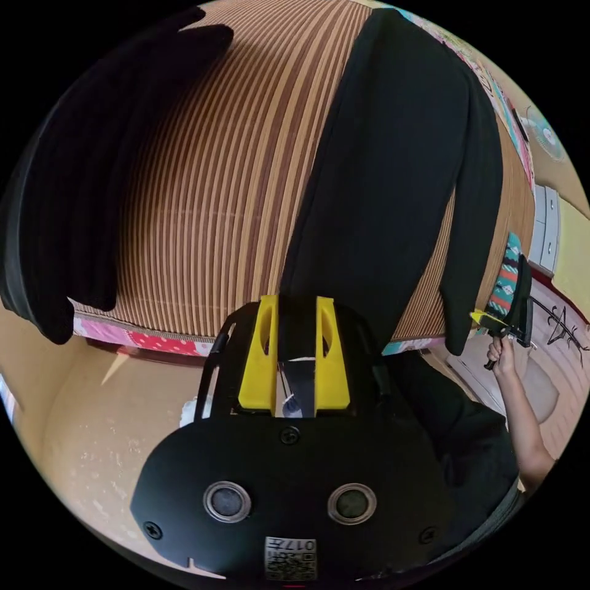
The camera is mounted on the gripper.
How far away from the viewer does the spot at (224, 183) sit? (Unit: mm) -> ~138 mm
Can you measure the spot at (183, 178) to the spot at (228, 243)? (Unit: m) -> ~0.087 m
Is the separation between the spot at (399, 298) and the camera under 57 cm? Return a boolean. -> True
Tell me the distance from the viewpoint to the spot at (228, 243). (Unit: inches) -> ~6.5 in
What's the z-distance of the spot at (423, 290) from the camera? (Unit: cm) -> ~26.0 cm
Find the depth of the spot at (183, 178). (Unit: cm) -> ~12.4 cm
